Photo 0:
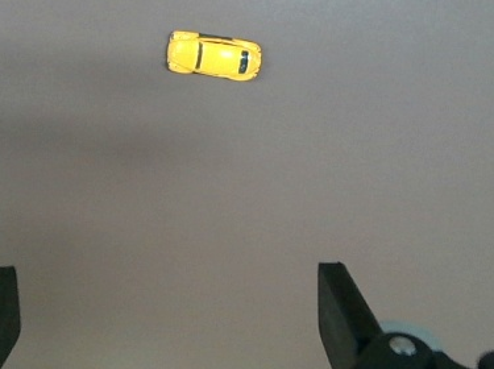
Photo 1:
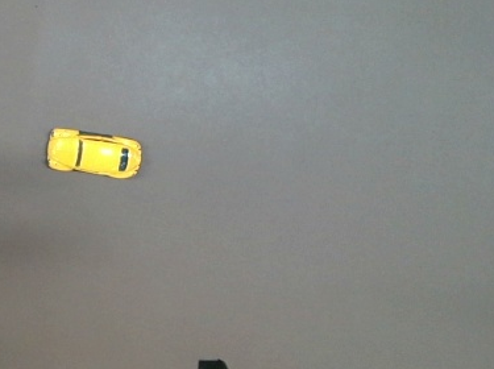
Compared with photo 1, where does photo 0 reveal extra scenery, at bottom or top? bottom
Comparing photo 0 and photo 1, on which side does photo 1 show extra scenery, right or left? right
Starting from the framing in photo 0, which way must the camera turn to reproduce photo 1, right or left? right
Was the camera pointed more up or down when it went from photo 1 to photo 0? down
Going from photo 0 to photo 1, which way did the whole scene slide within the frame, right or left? left
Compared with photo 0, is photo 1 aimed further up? yes
